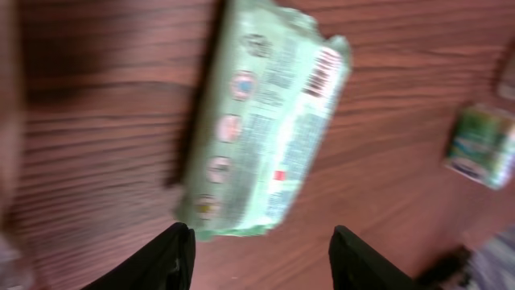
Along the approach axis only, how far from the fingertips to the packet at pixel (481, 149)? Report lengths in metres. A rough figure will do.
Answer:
Approx. 0.16 metres
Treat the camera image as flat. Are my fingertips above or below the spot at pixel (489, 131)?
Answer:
Below
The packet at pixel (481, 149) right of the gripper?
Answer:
Yes
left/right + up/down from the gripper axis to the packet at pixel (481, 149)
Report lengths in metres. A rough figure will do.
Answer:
Right 0.22 metres, down 0.04 metres
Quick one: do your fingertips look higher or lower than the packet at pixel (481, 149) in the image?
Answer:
Lower
